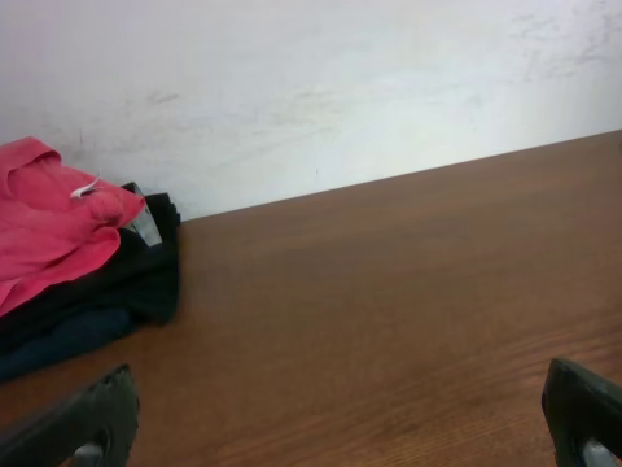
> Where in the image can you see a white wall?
(342, 78)
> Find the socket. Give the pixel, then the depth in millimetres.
I'd need a view that shows the socket, and this one doesn't.
